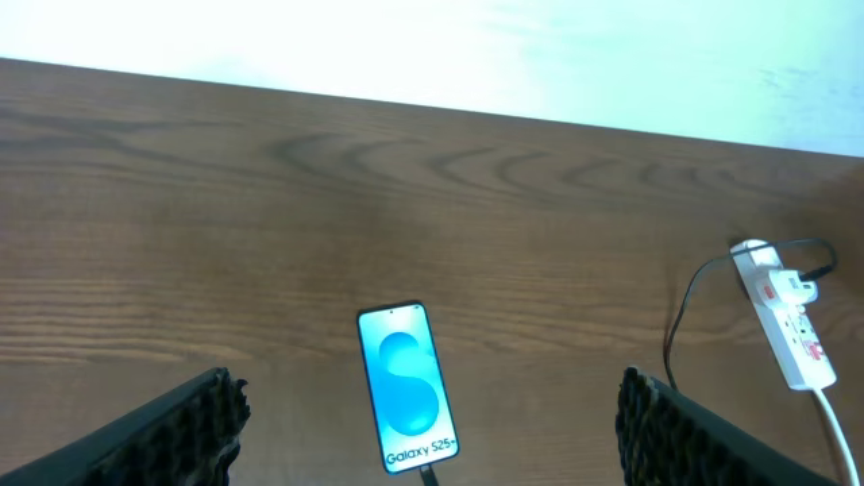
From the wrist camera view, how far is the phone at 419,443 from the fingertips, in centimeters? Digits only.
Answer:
36.1
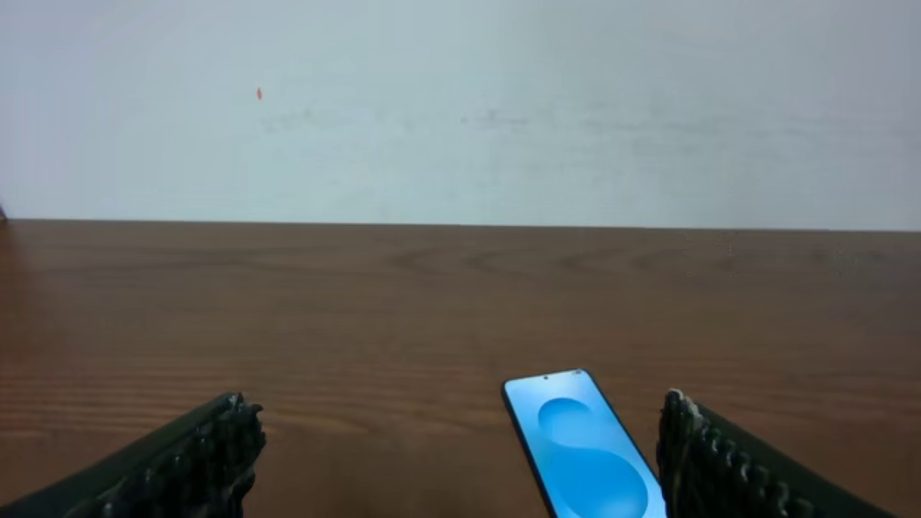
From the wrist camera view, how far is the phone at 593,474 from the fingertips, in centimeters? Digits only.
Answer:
24.4
